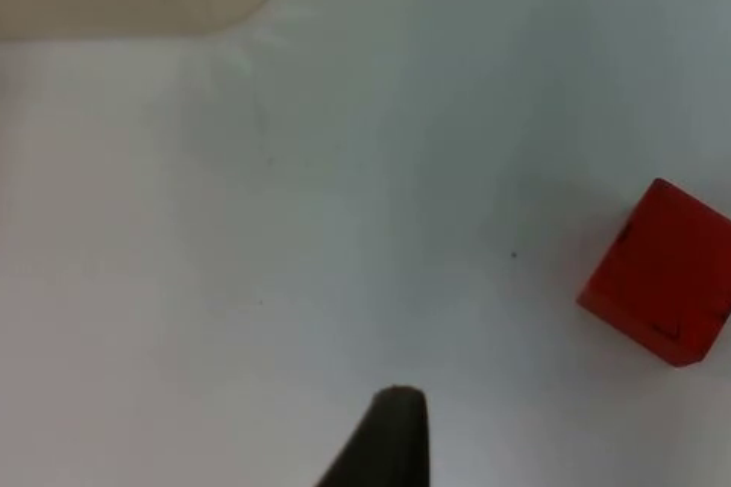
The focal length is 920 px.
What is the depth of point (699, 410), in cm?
37.9
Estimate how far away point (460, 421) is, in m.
0.381
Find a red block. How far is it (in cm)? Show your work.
Pixel: (669, 282)
Endpoints: (634, 339), (715, 211)
Size in the image = sqrt((715 - 634)**2 + (339 - 211)**2) = 151 px
Actual size ~ 6.0 cm
Depth = focal length * actual size / size in the image = 920 * 6.0 / 151 = 36.6 cm
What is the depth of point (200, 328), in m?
0.393
